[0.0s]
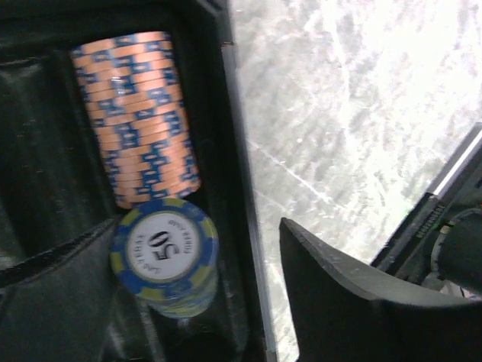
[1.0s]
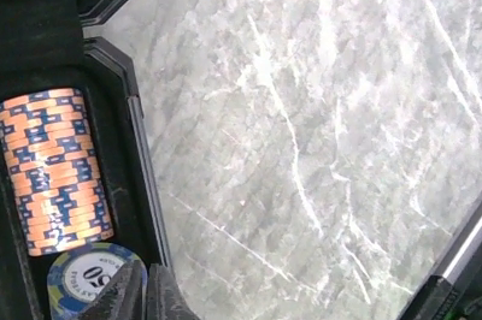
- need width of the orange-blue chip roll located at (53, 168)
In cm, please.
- Roughly 3.8 cm.
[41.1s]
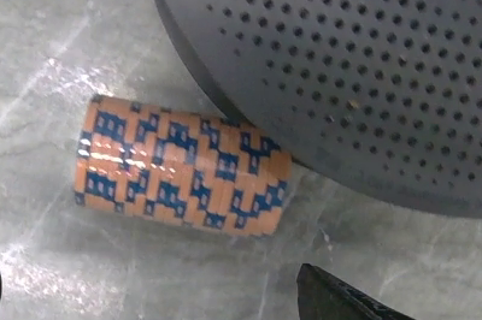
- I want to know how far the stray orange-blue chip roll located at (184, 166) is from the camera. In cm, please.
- I'd say 16.4 cm.
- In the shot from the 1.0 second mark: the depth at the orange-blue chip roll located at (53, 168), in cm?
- 22.0 cm.
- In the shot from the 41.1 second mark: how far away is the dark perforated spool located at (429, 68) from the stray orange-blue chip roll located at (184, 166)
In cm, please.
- The distance is about 7.3 cm.
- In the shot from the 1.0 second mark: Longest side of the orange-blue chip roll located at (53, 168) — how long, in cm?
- Probably 6.7 cm.
